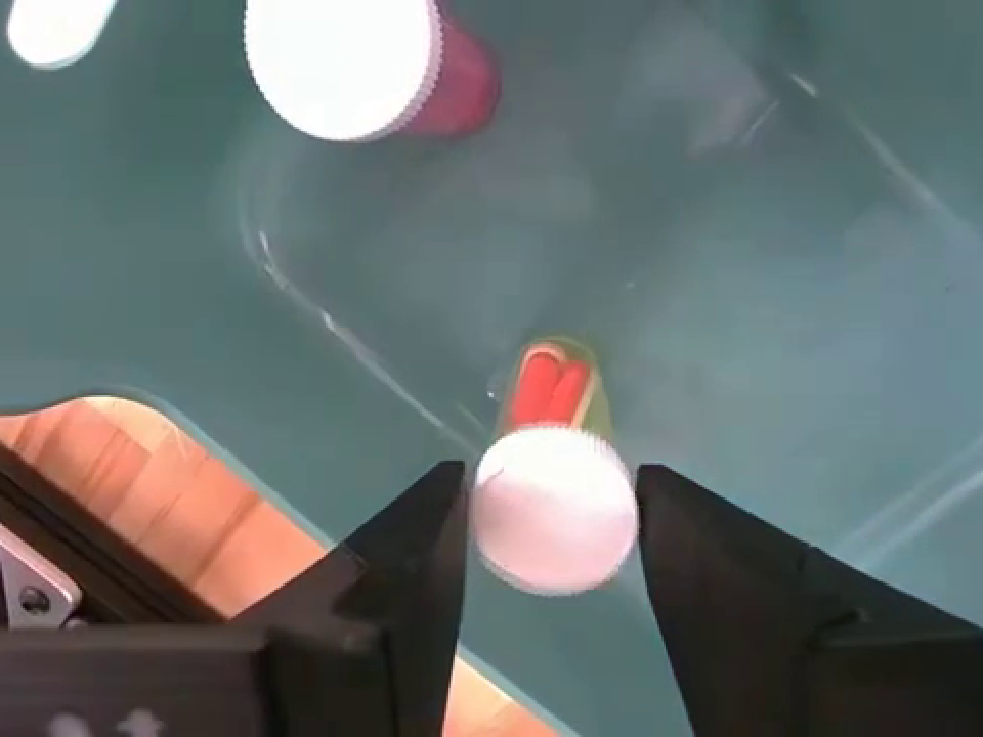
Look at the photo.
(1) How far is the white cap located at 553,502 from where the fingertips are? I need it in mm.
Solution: Close to 10 millimetres.
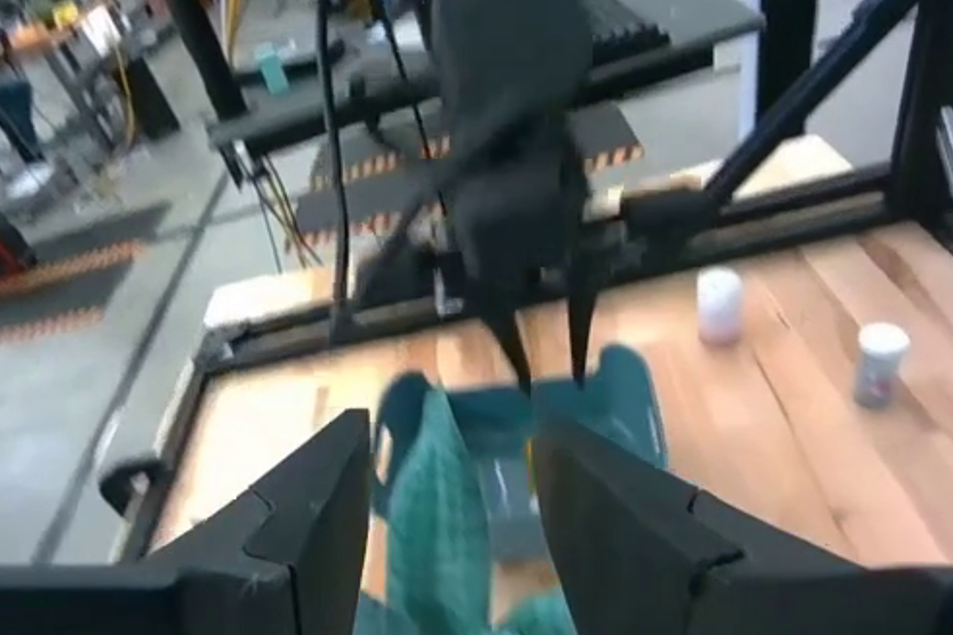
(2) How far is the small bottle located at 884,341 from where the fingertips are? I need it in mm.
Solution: Close to 433 millimetres.
